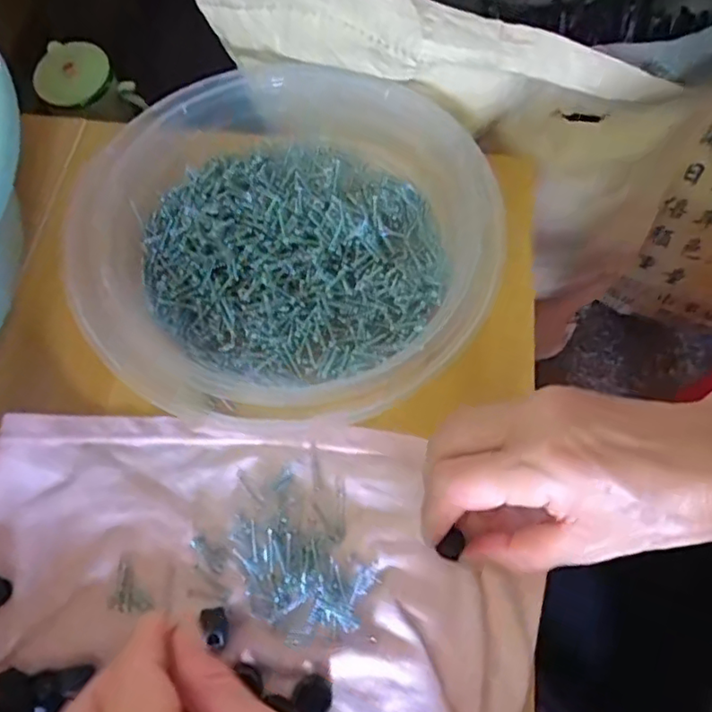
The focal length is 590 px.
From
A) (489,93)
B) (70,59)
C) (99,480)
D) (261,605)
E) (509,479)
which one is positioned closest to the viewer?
(509,479)

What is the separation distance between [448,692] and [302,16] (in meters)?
0.358

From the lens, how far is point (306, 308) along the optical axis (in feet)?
1.037

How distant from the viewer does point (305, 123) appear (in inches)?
15.01

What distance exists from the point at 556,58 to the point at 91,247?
263 millimetres

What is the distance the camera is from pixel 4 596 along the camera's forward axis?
0.272 meters

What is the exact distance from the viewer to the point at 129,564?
27.8 cm

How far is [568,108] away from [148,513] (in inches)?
13.86

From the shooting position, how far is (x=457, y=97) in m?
0.356

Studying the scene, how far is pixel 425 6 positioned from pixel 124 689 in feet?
1.097

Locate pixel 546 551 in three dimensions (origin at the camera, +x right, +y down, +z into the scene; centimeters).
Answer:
(7.9, 8.1, 24.5)

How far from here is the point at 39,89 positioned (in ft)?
1.970

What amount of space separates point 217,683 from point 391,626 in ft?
0.311

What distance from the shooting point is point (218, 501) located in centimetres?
29.2

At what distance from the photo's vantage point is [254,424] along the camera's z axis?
305 millimetres

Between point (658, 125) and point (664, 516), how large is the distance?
0.275 metres

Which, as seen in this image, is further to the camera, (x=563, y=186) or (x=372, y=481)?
(x=563, y=186)

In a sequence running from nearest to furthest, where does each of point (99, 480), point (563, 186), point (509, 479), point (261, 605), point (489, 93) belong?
point (509, 479) < point (261, 605) < point (99, 480) < point (489, 93) < point (563, 186)

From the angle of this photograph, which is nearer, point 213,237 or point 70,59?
point 213,237

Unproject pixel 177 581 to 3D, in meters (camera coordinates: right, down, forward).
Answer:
(-0.084, 0.105, 0.277)

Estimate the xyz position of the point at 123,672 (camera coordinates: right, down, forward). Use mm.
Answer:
(-74, 101, 188)

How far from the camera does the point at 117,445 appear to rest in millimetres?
304
